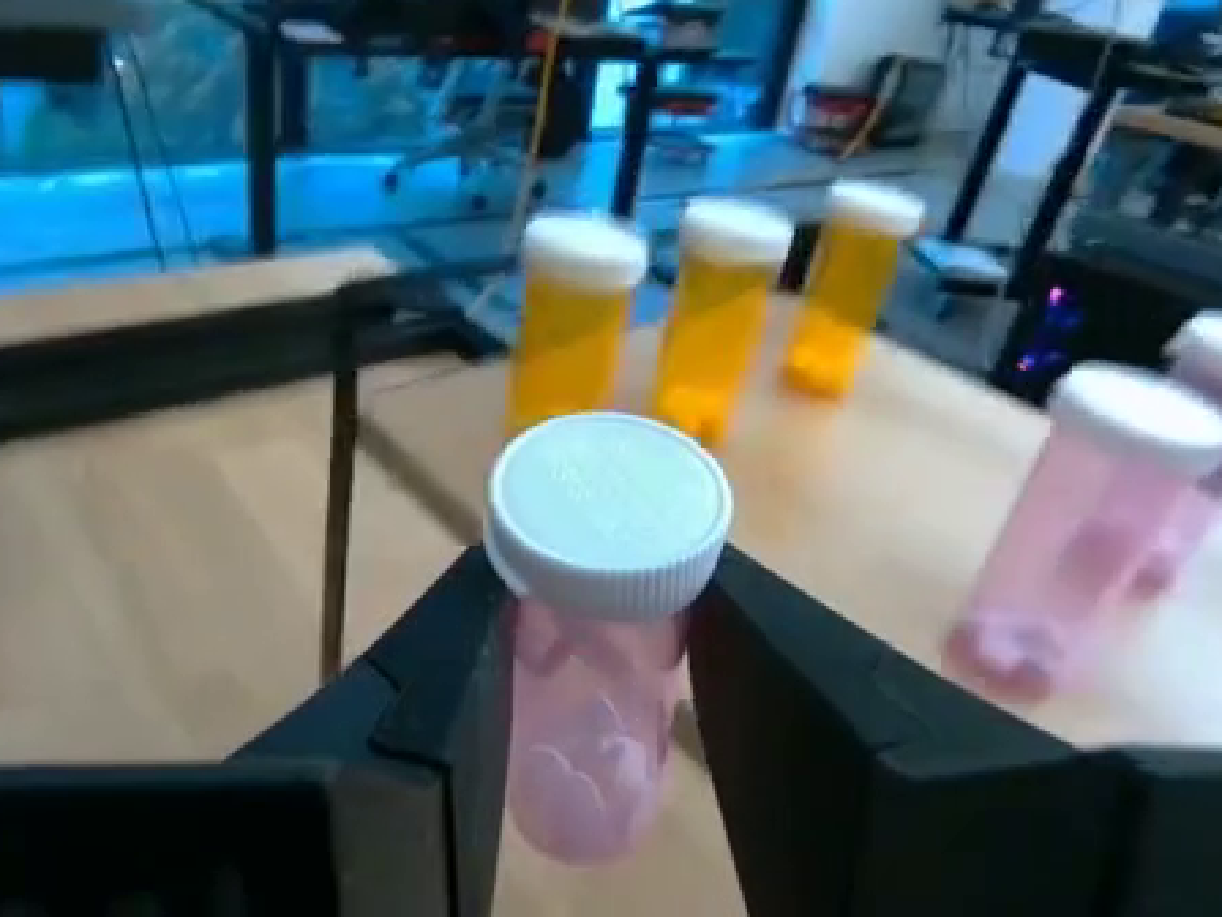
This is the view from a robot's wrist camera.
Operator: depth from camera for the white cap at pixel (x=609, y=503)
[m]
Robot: About 0.089 meters from the camera.
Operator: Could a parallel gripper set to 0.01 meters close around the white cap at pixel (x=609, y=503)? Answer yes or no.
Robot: no
